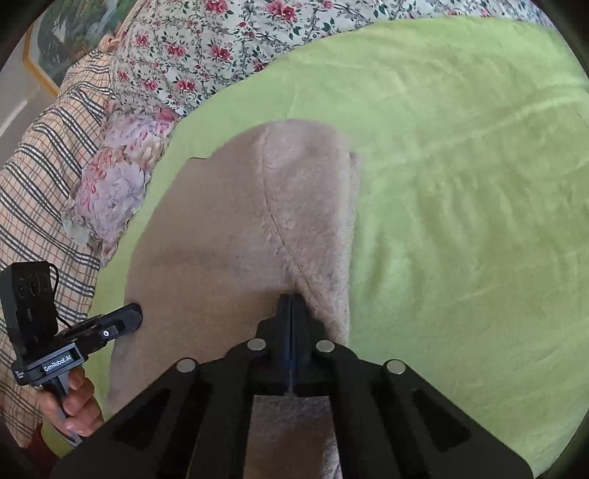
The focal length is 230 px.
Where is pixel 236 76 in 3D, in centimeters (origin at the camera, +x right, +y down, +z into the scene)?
(-11.1, -32.3, 34.2)

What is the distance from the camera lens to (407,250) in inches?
4.78

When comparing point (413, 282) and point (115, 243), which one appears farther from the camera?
point (115, 243)

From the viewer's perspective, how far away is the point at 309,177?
0.136 metres

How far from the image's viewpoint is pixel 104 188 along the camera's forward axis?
1.321 feet

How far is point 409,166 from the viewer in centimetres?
14.7

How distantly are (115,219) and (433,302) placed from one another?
0.603 m

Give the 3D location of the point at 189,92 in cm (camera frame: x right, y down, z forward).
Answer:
(-23.4, -34.1, 39.0)

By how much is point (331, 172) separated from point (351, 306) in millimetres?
80

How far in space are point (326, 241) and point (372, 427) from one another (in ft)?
0.292

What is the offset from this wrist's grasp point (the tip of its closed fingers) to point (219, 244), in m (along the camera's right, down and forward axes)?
(-0.049, -0.036, 0.014)

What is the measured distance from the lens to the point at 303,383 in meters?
0.066

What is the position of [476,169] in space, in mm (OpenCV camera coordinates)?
(127, -51, 114)

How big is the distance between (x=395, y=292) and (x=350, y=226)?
4.4cm

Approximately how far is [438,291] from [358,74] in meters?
0.249

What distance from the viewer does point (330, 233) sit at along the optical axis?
0.118 metres

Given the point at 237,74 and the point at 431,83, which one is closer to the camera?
the point at 431,83

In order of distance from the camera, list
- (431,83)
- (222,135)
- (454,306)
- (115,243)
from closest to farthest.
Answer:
(454,306) < (431,83) < (222,135) < (115,243)

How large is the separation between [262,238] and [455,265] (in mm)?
110

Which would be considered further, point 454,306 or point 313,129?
point 313,129

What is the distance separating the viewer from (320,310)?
0.104m

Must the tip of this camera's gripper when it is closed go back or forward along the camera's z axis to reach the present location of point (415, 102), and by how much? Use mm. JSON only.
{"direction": "forward", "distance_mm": 33}

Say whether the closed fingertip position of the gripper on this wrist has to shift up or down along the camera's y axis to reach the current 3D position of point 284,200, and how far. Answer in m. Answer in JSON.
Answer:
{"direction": "up", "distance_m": 0.062}

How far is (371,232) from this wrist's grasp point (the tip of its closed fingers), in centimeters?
6.6

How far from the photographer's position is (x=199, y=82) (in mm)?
363

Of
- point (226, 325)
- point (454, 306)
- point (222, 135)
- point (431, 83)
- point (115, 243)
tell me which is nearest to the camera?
point (454, 306)

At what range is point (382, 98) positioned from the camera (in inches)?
7.19
